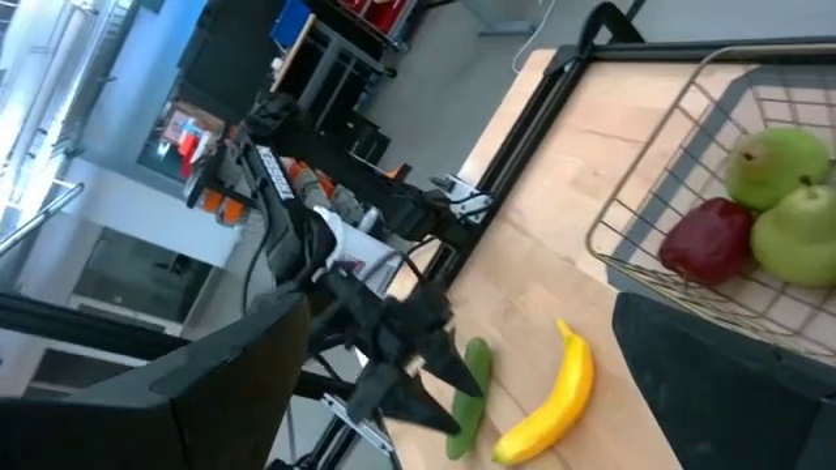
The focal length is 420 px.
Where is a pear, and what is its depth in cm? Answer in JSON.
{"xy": [793, 230], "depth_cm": 32.5}
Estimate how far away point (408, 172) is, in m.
3.111
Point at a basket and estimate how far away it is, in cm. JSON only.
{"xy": [750, 93], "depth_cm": 46.5}
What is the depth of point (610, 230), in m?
0.541
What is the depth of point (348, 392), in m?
0.771
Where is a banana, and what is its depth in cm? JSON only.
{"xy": [541, 430], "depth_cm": 47.2}
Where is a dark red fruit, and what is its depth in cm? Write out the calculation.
Pixel: (703, 250)
Edges: (688, 279), (732, 202)
Apparent span = √((732 - 688)² + (279 - 202)²) = 89 px
Physical span ≈ 8.1 cm
Depth = focal length × physical span / apparent span = 420 × 8.1 / 89 = 38.2 cm
